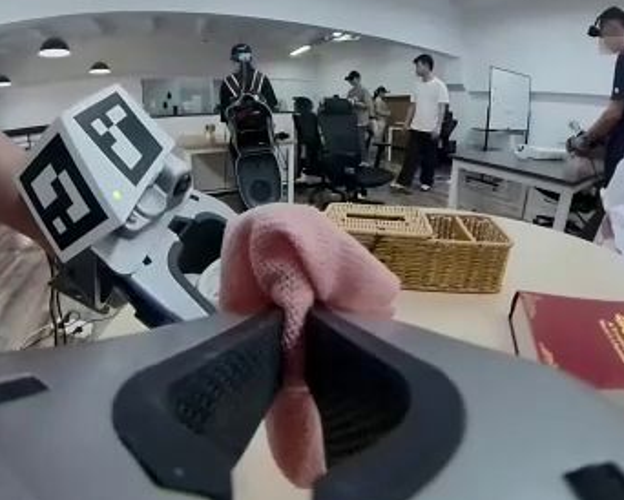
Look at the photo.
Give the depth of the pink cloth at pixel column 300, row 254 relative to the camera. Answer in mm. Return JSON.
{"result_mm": 109}
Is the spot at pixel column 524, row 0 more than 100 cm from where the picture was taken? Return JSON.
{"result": true}
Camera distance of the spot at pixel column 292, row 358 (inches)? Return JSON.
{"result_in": 4.5}
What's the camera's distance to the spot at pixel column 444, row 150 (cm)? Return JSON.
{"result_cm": 454.6}
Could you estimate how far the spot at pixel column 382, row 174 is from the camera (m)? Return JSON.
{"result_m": 2.465}
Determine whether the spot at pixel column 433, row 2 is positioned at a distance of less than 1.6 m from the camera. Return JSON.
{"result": false}
